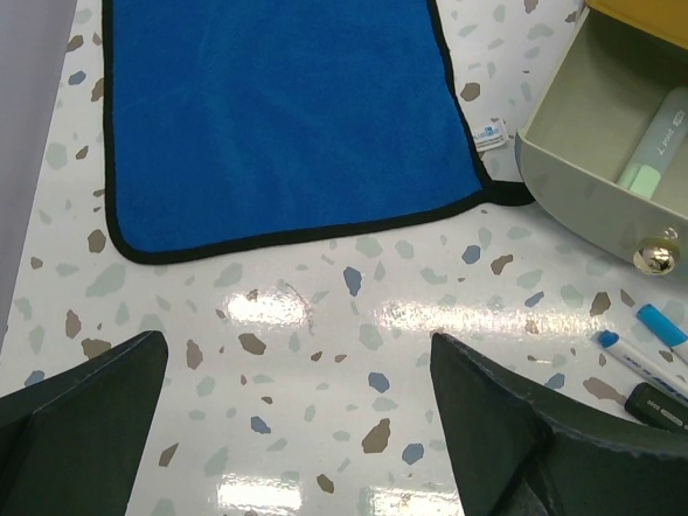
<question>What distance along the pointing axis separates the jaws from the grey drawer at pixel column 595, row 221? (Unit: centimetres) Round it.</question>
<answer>13 centimetres</answer>
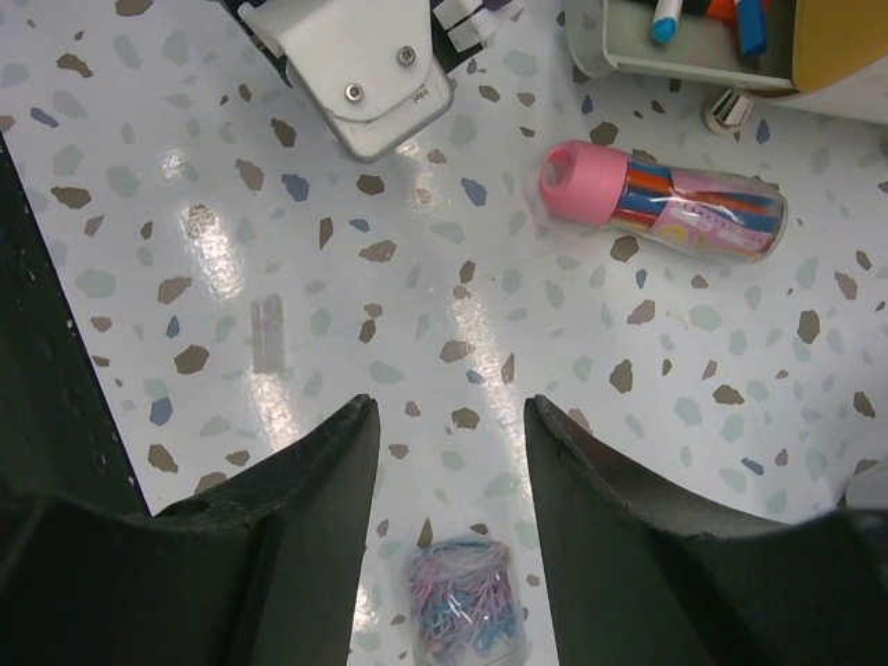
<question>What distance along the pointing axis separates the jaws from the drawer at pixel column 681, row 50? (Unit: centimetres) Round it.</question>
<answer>24 centimetres</answer>
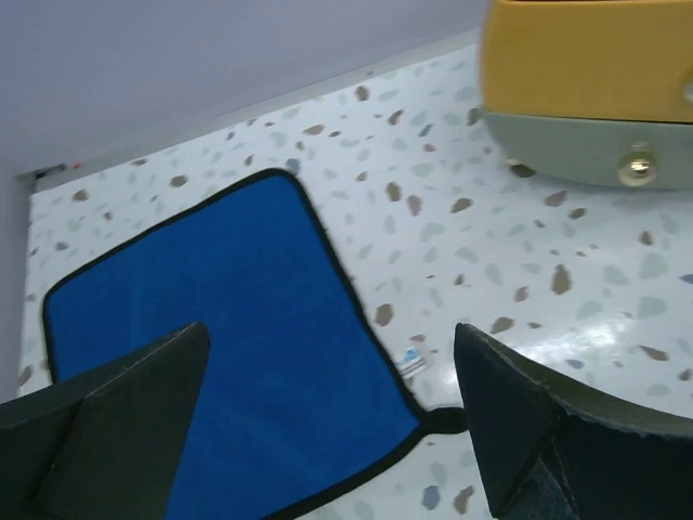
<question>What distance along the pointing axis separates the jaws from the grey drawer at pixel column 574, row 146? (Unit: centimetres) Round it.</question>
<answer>17 centimetres</answer>
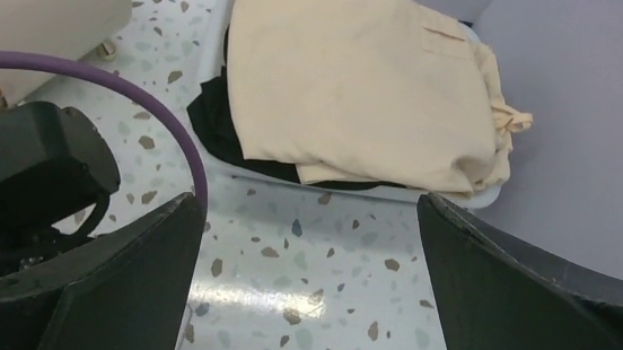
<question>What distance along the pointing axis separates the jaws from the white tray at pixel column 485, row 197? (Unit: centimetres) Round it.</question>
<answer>18 centimetres</answer>
